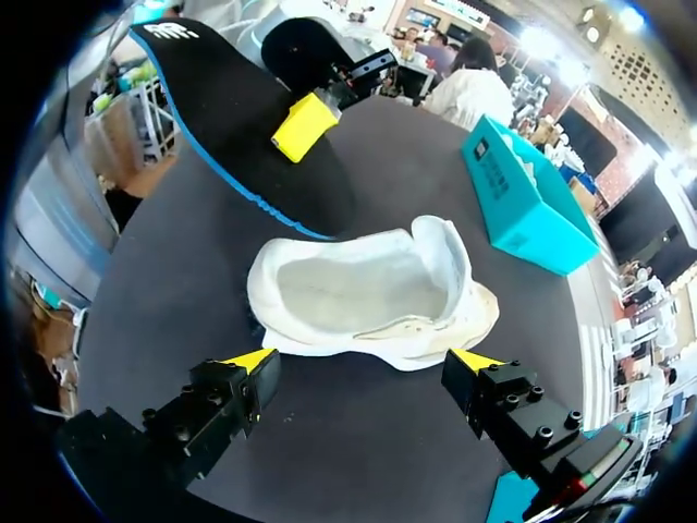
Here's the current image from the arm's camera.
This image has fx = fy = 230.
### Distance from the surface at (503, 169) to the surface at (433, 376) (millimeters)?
Roughly 407 millimeters

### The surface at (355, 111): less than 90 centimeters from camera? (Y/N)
Y

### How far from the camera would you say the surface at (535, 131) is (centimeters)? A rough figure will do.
Roughly 311 centimeters

